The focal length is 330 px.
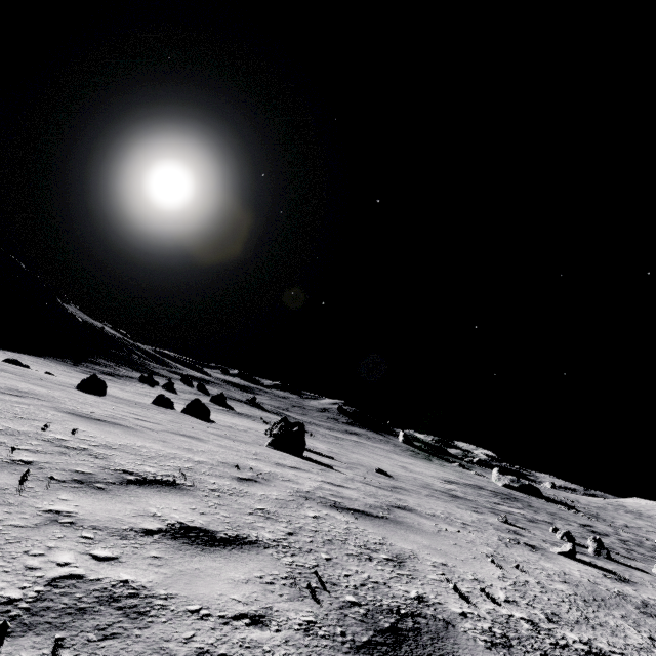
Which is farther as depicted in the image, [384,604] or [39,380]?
[39,380]

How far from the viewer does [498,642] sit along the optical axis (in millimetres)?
1681

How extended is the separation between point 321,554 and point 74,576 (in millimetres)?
1440

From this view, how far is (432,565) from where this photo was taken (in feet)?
8.68

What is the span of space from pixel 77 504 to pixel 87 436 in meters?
2.25

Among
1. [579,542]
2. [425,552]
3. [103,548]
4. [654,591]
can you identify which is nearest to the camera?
[103,548]

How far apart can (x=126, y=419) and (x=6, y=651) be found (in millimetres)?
5999

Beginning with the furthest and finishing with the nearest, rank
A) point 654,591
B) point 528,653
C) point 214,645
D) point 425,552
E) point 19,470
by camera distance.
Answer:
point 654,591 → point 425,552 → point 19,470 → point 528,653 → point 214,645

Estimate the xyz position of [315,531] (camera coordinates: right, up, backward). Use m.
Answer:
(-0.10, -1.64, -2.64)

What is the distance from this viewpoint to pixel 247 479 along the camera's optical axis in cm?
389

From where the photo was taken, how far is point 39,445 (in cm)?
279

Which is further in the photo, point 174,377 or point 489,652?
point 174,377

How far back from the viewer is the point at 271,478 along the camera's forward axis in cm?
439

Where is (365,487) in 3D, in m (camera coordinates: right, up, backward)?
(0.76, -3.24, -6.66)

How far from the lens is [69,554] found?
137cm

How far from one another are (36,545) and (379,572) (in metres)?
1.88

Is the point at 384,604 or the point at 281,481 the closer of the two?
the point at 384,604

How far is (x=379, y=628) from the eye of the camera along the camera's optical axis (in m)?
1.48

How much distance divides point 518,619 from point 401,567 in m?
0.74

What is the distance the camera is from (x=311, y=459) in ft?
32.7

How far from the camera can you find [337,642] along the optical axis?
51.1 inches

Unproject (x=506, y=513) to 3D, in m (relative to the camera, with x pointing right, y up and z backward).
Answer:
(7.18, -7.43, -13.17)

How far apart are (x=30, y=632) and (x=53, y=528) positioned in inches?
29.2
